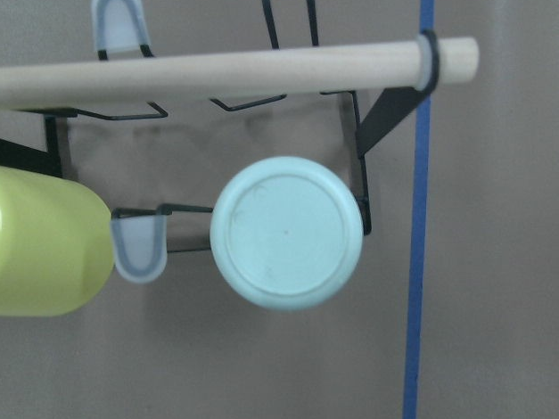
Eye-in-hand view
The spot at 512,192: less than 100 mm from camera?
No

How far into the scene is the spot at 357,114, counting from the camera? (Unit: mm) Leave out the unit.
313

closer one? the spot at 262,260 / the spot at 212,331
spot at 262,260

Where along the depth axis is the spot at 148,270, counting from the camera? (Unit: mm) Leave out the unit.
164

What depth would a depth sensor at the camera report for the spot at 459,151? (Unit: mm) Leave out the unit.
311

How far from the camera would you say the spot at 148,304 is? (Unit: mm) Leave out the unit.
318

